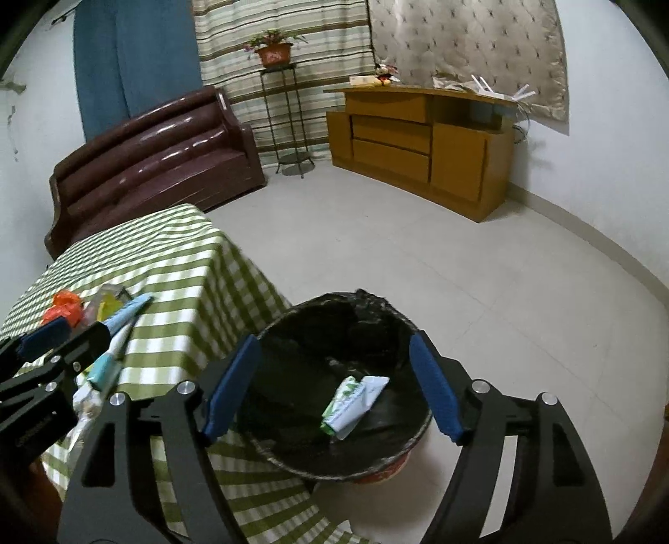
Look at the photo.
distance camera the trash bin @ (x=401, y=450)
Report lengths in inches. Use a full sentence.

The trash bin @ (x=401, y=450) is at a depth of 7.3 inches.

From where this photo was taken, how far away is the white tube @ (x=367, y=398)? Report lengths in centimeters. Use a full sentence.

Relative to the camera, the white tube @ (x=367, y=398) sits at a depth of 30.3 centimeters.

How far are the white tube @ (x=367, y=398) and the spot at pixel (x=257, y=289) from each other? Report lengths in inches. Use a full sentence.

The distance of the white tube @ (x=367, y=398) from the spot at pixel (x=257, y=289) is about 8.1 inches.

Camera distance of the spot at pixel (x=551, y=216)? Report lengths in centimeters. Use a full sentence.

From where the picture was taken, the spot at pixel (x=551, y=216) is about 118.9 centimeters away.

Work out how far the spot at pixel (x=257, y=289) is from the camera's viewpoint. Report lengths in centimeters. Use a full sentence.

The spot at pixel (x=257, y=289) lies at roughly 34.4 centimeters from the camera.

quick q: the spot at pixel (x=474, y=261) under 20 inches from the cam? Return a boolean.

False

